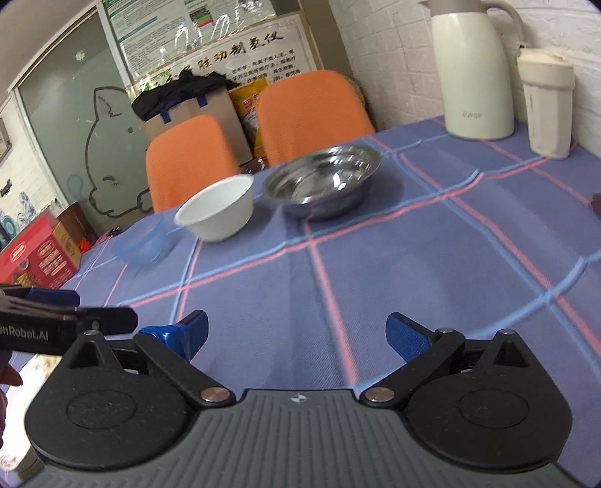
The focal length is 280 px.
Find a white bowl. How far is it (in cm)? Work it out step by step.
Pixel: (228, 210)
Opposite edges: (187, 228), (251, 194)
Apparent span = sqrt((251 - 187)**2 + (228 - 194)**2) = 72 px
Real span ~ 8.8 cm
Distance from the camera = focal length * real span / apparent span = 280 * 8.8 / 72 = 34.2 cm
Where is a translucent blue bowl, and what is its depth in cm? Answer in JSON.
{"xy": [145, 241], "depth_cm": 34.5}
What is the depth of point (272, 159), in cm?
89.1
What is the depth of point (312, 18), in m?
0.995
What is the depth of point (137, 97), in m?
1.024
